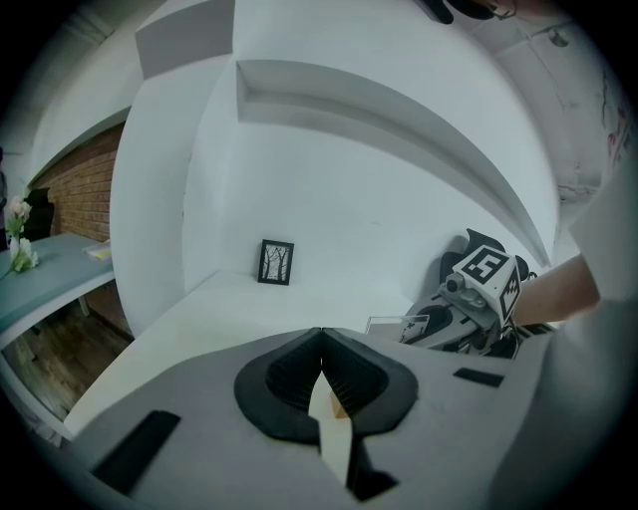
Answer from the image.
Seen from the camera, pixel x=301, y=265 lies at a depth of 21.8 inches.
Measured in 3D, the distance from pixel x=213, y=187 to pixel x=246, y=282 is 12.8 inches.
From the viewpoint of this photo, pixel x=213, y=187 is 15.2 inches away.
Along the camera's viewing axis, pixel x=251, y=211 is 19.1 inches out.
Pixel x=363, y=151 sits 18.6 inches from the camera.
